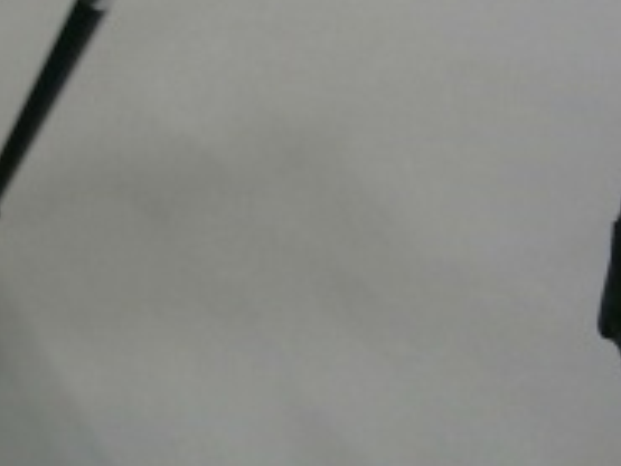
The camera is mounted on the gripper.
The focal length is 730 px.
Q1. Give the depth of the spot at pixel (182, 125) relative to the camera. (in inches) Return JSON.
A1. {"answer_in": 13}

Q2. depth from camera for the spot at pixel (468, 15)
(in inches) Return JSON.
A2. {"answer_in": 12}

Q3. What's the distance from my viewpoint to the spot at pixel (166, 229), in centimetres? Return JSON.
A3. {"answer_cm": 29}

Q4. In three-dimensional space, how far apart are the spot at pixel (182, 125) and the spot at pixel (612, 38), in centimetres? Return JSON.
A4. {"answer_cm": 18}

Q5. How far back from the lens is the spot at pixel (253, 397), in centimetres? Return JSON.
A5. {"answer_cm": 24}

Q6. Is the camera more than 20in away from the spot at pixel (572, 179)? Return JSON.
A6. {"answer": false}

